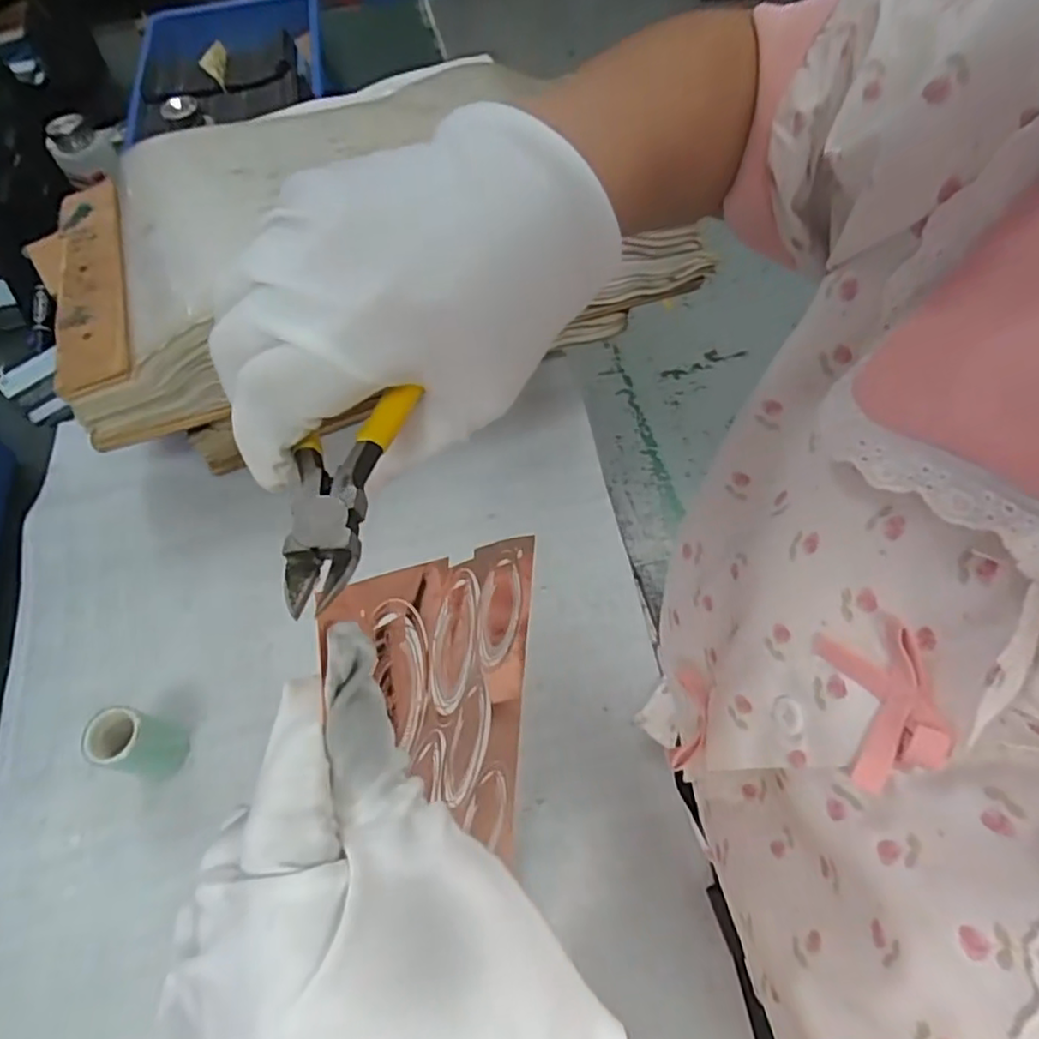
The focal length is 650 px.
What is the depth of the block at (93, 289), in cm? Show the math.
Endpoints: (93, 186), (93, 390)
Physical size ≈ 17.3 cm
Size in pixels = 390 − 186 = 204 px
Distance = focal length × physical size ÷ size in pixels = 650 × 17.3 ÷ 204 = 55.1 cm
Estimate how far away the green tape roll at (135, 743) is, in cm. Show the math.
Endpoints: (84, 729), (187, 755)
Physical size ≈ 7.4 cm
Size in pixels = √((187 − 84)² + (755 − 729)²) = 106 px
Distance = focal length × physical size ÷ size in pixels = 650 × 7.4 ÷ 106 = 45.4 cm
